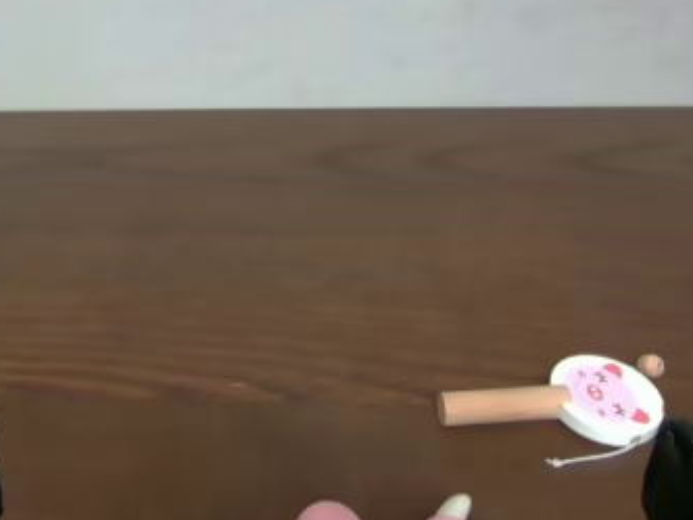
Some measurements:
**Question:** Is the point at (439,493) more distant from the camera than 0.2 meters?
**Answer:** yes

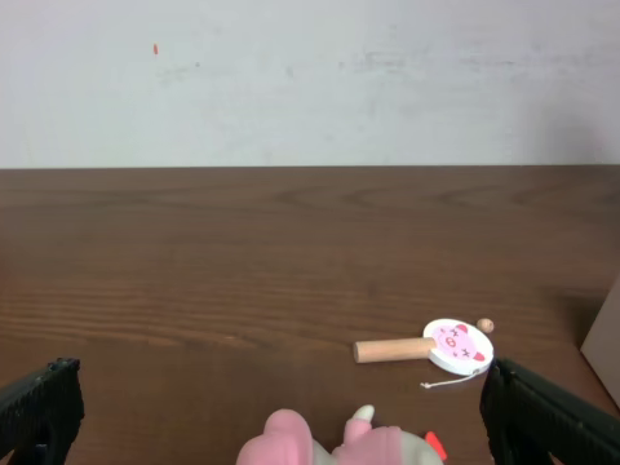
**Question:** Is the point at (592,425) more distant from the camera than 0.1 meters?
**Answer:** no

